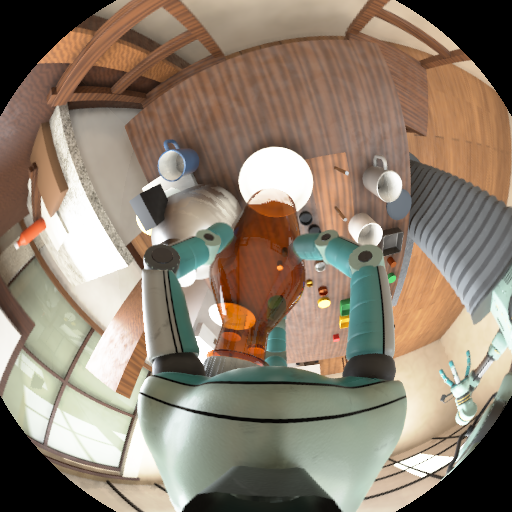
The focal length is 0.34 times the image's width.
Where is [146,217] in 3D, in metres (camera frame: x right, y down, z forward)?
(-0.234, -0.082, 0.319)

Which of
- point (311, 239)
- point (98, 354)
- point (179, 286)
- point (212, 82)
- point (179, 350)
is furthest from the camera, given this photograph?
point (98, 354)

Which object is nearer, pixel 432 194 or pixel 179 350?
pixel 179 350

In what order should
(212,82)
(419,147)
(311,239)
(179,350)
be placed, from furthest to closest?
1. (419,147)
2. (212,82)
3. (311,239)
4. (179,350)

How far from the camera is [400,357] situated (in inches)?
114.06

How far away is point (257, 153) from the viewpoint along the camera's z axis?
38.0 cm

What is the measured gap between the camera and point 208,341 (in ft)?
3.267

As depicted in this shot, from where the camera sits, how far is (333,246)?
91 mm

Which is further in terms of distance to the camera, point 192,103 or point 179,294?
point 192,103

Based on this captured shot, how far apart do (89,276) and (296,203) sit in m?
0.989

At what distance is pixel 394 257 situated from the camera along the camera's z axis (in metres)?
0.550

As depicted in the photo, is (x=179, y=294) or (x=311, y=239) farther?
(x=311, y=239)

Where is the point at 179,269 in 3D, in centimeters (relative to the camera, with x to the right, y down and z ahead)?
(-3.7, 0.7, 7.9)

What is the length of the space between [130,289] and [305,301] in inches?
69.26

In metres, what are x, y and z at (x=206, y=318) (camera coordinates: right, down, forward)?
(-0.336, 0.424, 1.109)

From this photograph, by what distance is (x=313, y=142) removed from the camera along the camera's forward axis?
0.381 metres

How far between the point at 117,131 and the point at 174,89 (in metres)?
0.436

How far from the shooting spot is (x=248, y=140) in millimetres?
399

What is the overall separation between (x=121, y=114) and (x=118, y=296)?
1.588 metres

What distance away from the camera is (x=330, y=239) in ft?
0.319

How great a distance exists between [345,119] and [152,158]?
585 mm

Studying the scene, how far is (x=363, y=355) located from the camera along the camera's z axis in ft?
0.137

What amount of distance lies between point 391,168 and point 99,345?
1273 millimetres
